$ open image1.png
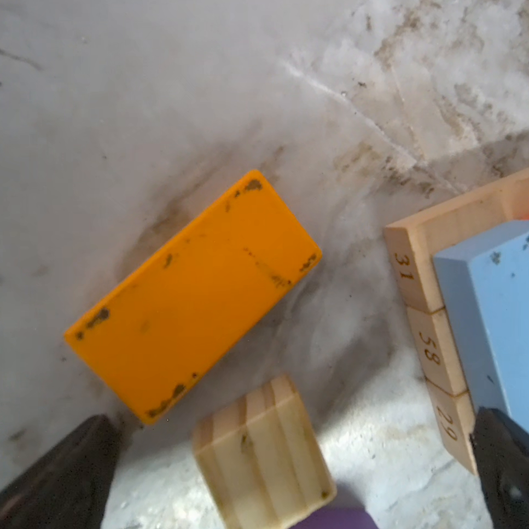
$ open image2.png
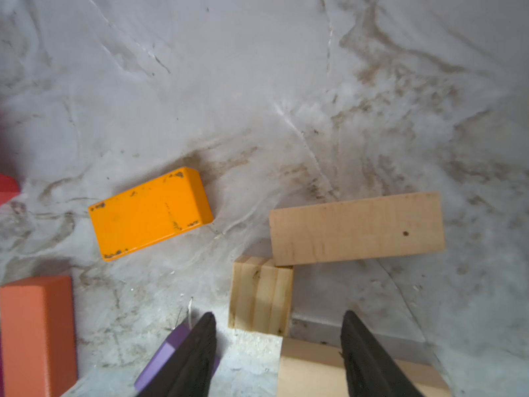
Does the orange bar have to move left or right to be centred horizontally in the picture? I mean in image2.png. right
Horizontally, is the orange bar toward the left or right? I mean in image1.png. left
